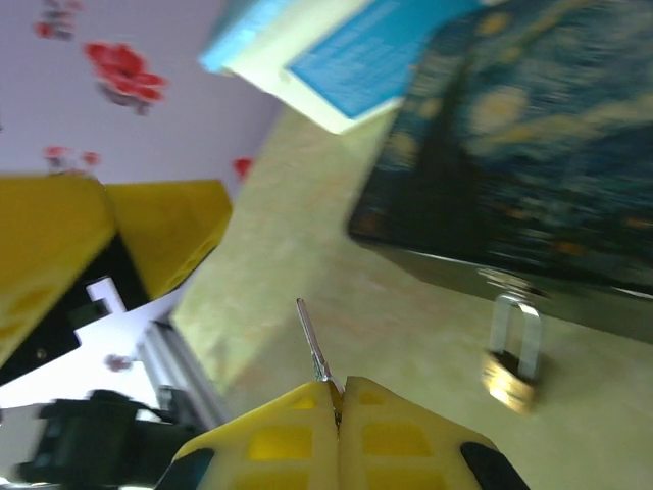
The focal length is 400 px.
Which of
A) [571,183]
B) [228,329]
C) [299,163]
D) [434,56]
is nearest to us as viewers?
[571,183]

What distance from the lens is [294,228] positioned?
491mm

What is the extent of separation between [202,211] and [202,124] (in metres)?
0.578

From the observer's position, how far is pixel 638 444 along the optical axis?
0.185 metres

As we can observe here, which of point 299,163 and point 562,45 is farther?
point 299,163

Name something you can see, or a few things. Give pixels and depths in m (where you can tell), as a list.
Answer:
- painted tin (531, 153): 0.192 m
- padlock (513, 359): 0.221 m
- key (313, 346)

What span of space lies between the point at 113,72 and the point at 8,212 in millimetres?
633

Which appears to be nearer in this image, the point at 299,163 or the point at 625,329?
the point at 625,329

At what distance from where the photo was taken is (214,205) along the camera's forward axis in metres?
0.168

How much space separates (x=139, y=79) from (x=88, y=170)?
0.541 ft

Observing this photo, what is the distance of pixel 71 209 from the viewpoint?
0.092 m

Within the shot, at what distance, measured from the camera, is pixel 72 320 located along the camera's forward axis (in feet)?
0.568

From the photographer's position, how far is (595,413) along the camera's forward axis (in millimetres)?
201

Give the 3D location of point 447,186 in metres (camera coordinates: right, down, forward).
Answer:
(0.066, -0.033, 0.222)

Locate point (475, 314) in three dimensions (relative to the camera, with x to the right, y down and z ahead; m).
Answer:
(0.100, 0.047, 0.271)

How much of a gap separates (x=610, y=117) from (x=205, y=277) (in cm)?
56.2

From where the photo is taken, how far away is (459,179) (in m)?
0.218

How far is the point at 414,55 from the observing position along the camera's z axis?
365 mm
